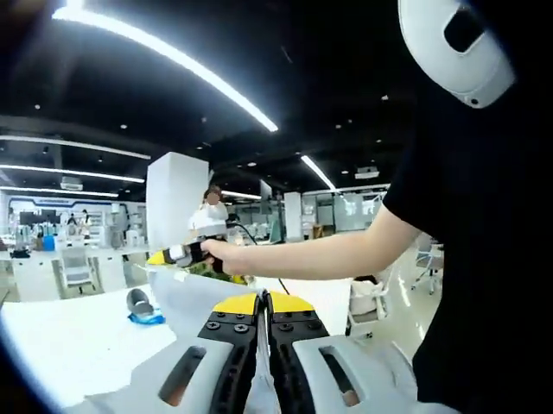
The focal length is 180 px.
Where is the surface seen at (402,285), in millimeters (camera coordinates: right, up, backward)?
(2105, -1192, -2153)

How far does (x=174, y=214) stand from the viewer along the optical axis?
3121 mm

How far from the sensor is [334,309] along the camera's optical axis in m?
0.670

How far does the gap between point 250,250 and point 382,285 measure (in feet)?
3.333

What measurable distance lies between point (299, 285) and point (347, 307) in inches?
15.44

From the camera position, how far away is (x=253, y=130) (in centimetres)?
310.0

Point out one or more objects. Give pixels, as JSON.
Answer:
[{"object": "white table", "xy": [60, 336]}]

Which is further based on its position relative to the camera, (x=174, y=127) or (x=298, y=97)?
(x=174, y=127)

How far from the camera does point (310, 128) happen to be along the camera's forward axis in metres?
3.031

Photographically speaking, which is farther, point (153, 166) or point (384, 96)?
point (153, 166)

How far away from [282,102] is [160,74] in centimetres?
171.7

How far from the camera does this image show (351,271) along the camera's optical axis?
26.4 centimetres

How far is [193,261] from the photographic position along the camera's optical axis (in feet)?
1.092

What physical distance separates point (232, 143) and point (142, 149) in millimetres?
1996

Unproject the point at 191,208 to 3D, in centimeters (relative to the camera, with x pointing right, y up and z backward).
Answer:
(-157.0, 3.4, -345.4)

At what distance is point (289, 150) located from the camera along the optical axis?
3.723 m

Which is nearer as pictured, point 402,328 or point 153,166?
point 402,328

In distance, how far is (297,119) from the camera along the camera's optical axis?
271.5cm
